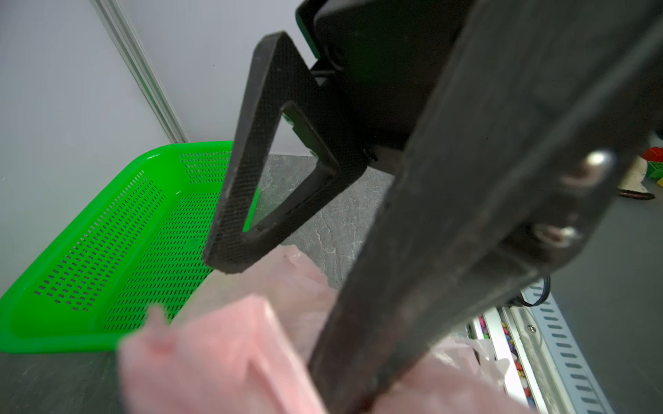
Pixel (x=248, y=195) has a depth from the camera of 79 mm.
Pixel (x=62, y=372) sits 312 mm from the camera.
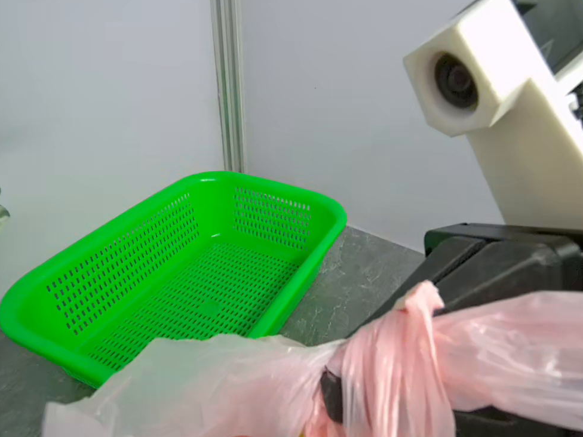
Pixel (x=376, y=359) has a depth from the camera of 105 mm.
Pixel (x=5, y=379) sits 432 mm from the camera.
